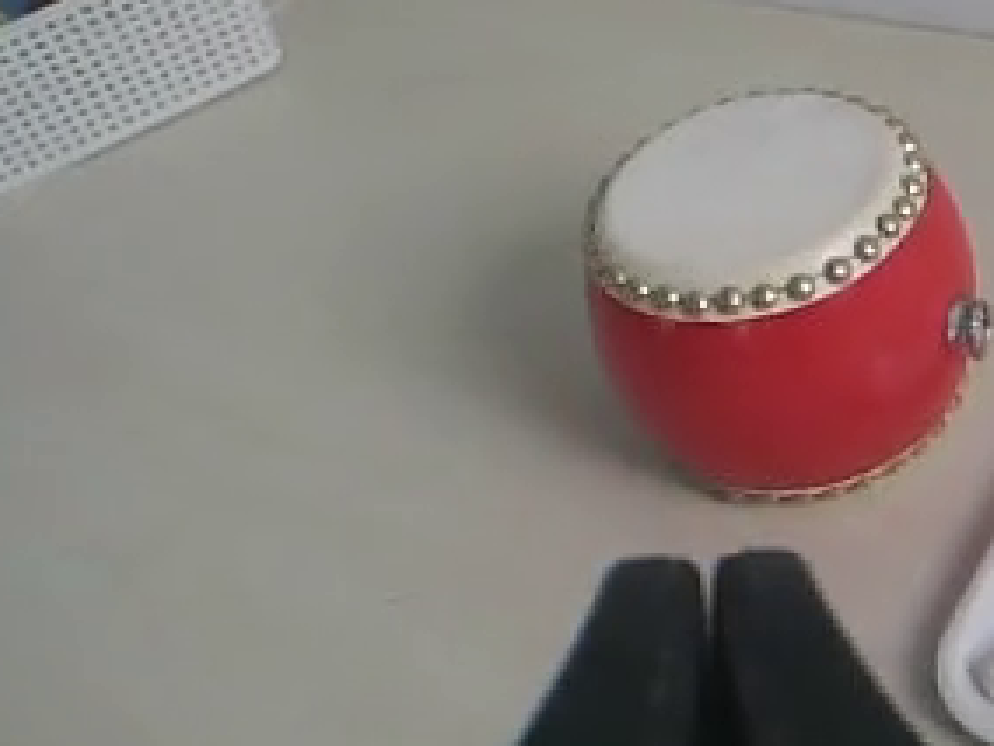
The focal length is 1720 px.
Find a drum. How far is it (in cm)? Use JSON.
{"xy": [789, 309], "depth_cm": 56.7}
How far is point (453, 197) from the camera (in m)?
0.869
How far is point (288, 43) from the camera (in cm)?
106.4
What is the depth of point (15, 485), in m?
0.780
